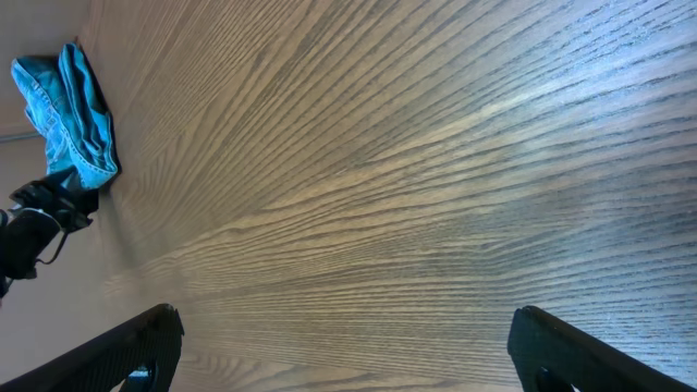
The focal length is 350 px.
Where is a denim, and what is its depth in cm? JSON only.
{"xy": [69, 115], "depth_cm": 55.6}
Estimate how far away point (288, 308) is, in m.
0.350
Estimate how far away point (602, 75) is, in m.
0.153
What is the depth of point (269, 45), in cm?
28.3
